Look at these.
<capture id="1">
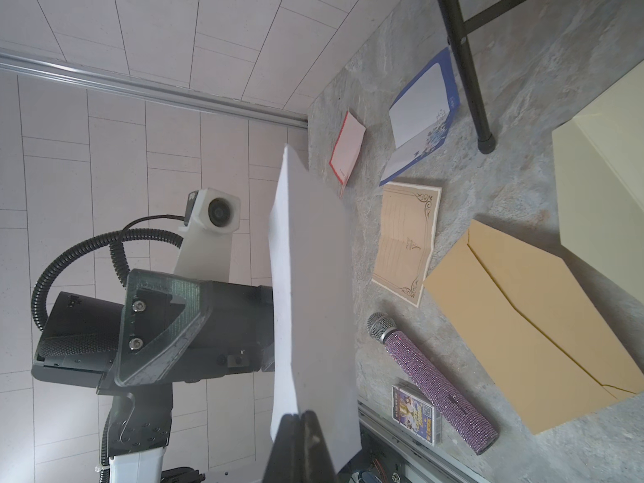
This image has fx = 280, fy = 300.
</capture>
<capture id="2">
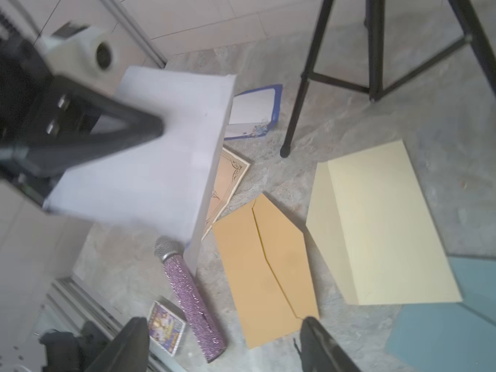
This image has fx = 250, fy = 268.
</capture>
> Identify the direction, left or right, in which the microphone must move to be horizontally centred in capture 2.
right
